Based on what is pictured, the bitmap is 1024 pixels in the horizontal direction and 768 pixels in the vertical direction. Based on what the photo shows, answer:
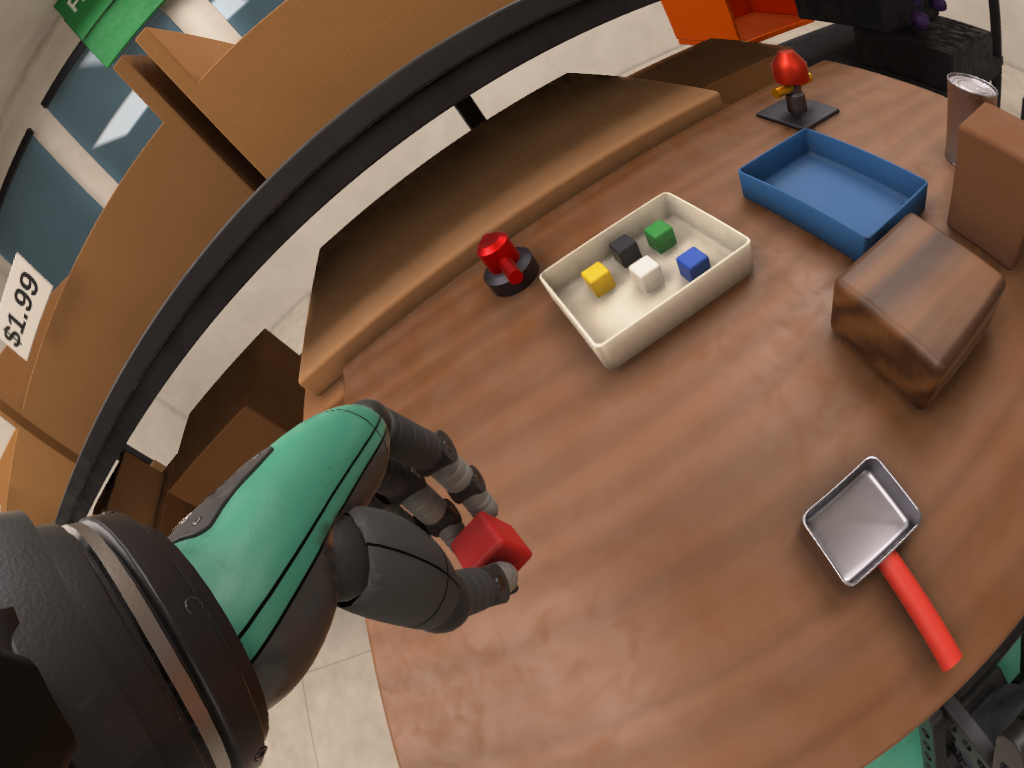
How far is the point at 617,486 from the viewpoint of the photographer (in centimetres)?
31.1

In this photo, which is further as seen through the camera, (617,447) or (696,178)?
(696,178)

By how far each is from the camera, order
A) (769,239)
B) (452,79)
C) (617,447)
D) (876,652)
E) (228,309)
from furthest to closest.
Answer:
(228,309) → (452,79) → (769,239) → (617,447) → (876,652)

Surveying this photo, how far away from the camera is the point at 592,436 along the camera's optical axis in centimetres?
34.7

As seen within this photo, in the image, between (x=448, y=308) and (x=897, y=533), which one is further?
(x=448, y=308)

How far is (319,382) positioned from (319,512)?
0.633 meters

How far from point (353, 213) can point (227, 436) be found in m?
2.678

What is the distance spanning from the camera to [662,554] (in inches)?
10.40

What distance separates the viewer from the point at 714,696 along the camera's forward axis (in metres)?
0.190

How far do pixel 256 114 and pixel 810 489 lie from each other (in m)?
0.833

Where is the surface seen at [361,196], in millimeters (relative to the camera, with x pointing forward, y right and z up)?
(3138, -1266, 1578)

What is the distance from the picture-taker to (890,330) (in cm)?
19.9

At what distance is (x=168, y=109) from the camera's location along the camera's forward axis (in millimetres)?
410

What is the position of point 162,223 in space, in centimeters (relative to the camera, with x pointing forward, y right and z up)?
(52.4, -62.1, 28.5)

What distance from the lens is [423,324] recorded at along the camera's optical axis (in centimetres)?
58.0

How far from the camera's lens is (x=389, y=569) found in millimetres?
89

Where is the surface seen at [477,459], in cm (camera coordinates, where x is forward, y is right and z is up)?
(39.7, -3.3, -7.2)

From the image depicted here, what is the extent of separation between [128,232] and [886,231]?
1074 millimetres

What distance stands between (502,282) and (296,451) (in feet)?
1.397

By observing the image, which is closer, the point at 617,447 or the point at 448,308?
the point at 617,447

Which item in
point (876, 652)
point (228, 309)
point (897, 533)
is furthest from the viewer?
point (228, 309)

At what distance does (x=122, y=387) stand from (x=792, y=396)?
3.096 ft

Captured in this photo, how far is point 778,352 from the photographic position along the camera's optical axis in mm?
295
